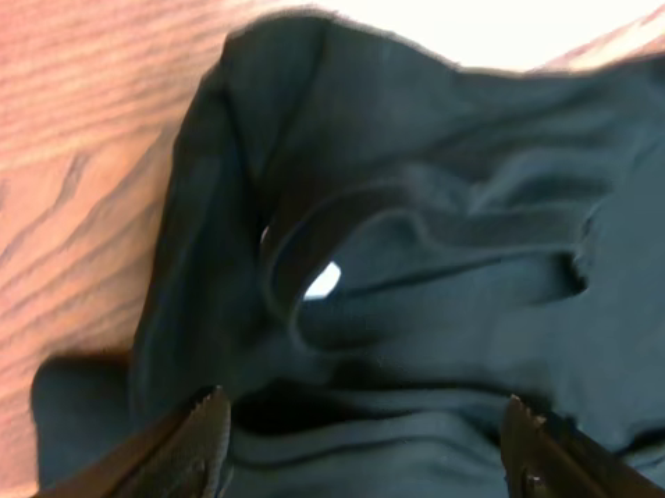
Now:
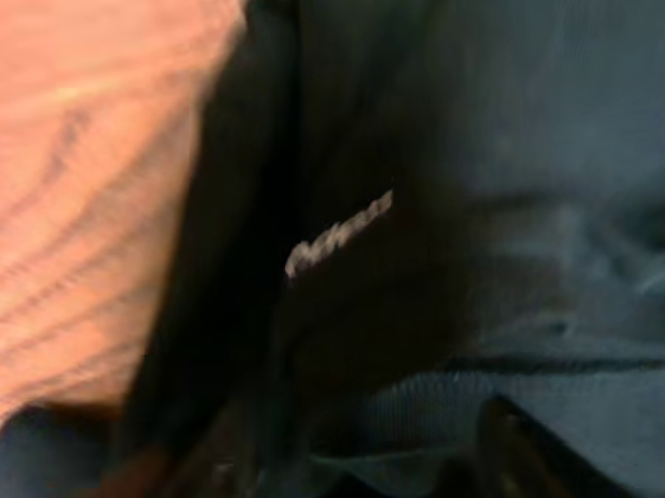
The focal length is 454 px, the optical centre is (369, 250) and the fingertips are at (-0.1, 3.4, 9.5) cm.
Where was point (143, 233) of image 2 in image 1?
[132, 228]
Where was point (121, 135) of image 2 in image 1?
[111, 167]
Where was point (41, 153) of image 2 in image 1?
[56, 181]
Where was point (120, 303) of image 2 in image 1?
[117, 278]
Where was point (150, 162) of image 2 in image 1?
[132, 183]
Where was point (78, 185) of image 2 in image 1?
[83, 201]
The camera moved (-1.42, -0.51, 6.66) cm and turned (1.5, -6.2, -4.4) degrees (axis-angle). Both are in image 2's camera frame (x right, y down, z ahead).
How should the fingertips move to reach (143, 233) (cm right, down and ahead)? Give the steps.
Same point in image 1: (132, 228)
Lens distortion: small
With the camera's turn undone = (132, 228) rotated by (-1.5, 6.2, 4.4) degrees = (193, 225)
Disparity in x = 193 - 143 = 50 px
Pixels from centre = 193 - 369 = -176 px
Depth = (focal length * move right - pixels from centre * move ahead) / disparity = (454 * (-1.42) - (-176) * 6.66) / 50 = (-644.68 - (-1172.16)) / 50 = 527.48 / 50 = 10.5 cm
Right of the camera = (x - centre x) * depth / focal length = (143 - 369) * 10.5 / 454 = -5.2 cm
Down from the camera = (y - centre y) * depth / focal length = (233 - 250) * 10.5 / 454 = -0.4 cm
From the fingertips = (right, down, depth) - fingertips = (-5.2, -0.4, 10.5) - (-0.1, 3.4, 9.5) = (-5.1, -3.8, 1.0) cm
Would closing now pinch that exact spot? no
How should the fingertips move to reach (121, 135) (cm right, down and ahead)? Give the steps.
Same point in image 1: (111, 167)
Lens distortion: small
With the camera's turn undone = (111, 167) rotated by (-1.5, 6.2, 4.4) degrees = (180, 167)
Disparity in x = 180 - 121 = 59 px
Pixels from centre = 180 - 369 = -189 px
Depth = (focal length * move right - pixels from centre * move ahead) / disparity = (454 * (-1.42) - (-189) * 6.66) / 59 = (-644.68 - (-1258.74)) / 59 = 614.06 / 59 = 10.4 cm
Right of the camera = (x - centre x) * depth / focal length = (121 - 369) * 10.4 / 454 = -5.7 cm
Down from the camera = (y - centre y) * depth / focal length = (135 - 250) * 10.4 / 454 = -2.6 cm
From the fingertips = (right, down, depth) - fingertips = (-5.7, -2.6, 10.4) - (-0.1, 3.4, 9.5) = (-5.6, -6.0, 0.9) cm
Would closing now pinch that exact spot? no
